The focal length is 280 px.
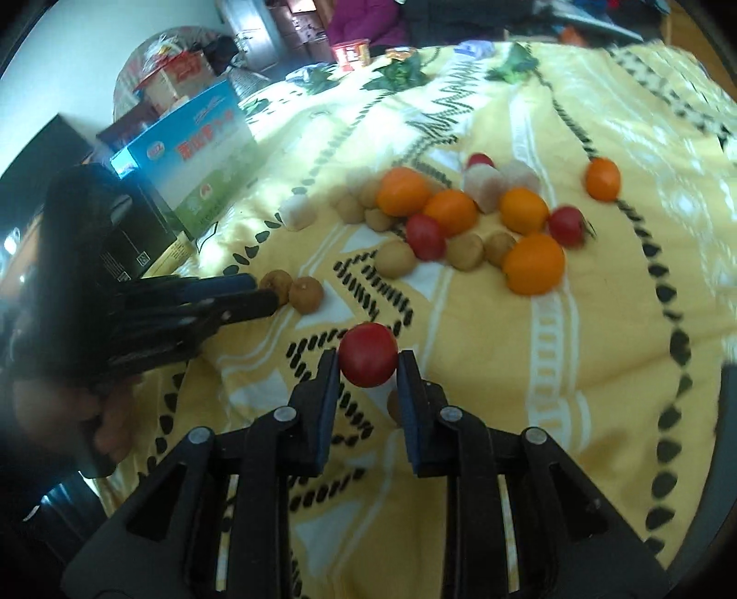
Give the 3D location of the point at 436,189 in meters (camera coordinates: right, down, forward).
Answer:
(0.057, -0.080, 0.205)

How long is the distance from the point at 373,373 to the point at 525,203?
0.149 metres

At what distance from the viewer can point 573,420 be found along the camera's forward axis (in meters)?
0.081

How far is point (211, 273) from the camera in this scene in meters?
0.231

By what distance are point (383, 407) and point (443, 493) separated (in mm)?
53

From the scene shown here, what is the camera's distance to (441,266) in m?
0.180

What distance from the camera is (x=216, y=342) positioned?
0.563 feet

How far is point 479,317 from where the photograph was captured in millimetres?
146

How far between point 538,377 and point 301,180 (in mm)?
288

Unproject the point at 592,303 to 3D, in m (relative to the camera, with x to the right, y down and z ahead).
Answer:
(0.125, 0.006, 0.118)

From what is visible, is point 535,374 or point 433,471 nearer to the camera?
point 433,471

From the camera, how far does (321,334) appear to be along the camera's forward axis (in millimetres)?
169

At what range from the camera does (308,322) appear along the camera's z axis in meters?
0.178

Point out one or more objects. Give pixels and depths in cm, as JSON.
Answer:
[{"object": "tomato", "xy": [368, 353], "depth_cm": 11.1}]

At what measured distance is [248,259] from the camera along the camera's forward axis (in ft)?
0.778

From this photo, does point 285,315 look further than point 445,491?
Yes

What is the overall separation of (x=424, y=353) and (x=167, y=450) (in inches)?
7.28

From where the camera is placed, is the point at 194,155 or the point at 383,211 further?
the point at 194,155
